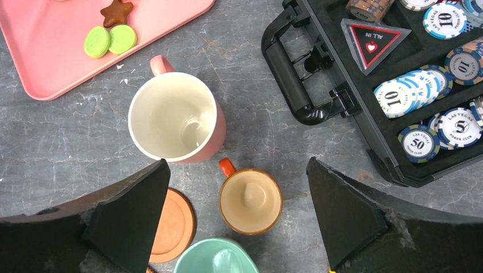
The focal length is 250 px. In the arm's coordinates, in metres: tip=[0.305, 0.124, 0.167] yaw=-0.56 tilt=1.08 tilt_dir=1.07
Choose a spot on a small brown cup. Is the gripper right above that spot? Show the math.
Small brown cup: pixel (250, 200)
Going straight down, the gripper lands at: (249, 172)
Offset right in the image ≈ -0.001 m
Offset up in the image ≈ -0.032 m
Image right, in the arm's axes = (cos(yaw), sin(yaw)) = (cos(-0.56), sin(-0.56)) = (0.847, -0.531)
Image up, in the arm's axes = (-sin(yaw), cos(yaw)) = (0.531, 0.847)
Move = offset right * image right + offset up * image up = -0.001 * (0.847, -0.531) + (-0.032) * (0.531, 0.847) = (-0.018, -0.027) m
Goal = tip + move = (0.305, 0.124) + (-0.018, -0.027) = (0.287, 0.097) m
Length of the move = sqrt((-0.018)^2 + (-0.027)^2) = 0.032 m
Lined up (within 0.02 m)? 0.032 >= 0.02, so no
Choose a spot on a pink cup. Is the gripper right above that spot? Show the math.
Pink cup: pixel (176, 123)
Going straight down, the gripper lands at: (249, 172)
Offset right in the image ≈ -0.090 m
Offset up in the image ≈ 0.061 m
Image right, in the arm's axes = (cos(yaw), sin(yaw)) = (cos(-0.56), sin(-0.56)) = (0.847, -0.531)
Image up, in the arm's axes = (-sin(yaw), cos(yaw)) = (0.531, 0.847)
Move = offset right * image right + offset up * image up = -0.090 * (0.847, -0.531) + 0.061 * (0.531, 0.847) = (-0.044, 0.099) m
Goal = tip + move = (0.305, 0.124) + (-0.044, 0.099) = (0.261, 0.223) m
Length of the move = sqrt((-0.044)^2 + 0.099^2) = 0.108 m
Lined up (within 0.02 m)? 0.108 >= 0.02, so no
